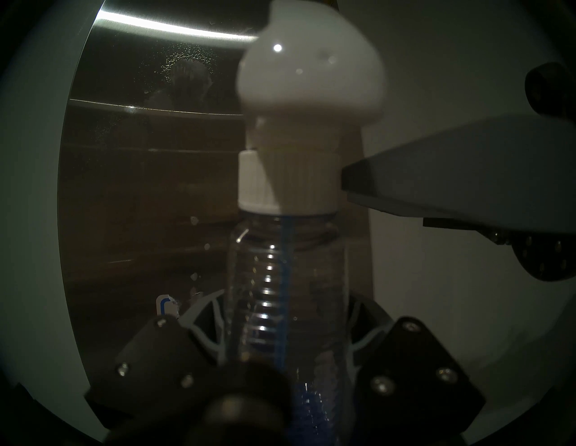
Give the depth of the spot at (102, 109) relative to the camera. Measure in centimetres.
about 15.6 cm
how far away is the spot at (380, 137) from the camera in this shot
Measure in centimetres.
about 34.1 cm
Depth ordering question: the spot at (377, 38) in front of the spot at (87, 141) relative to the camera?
no
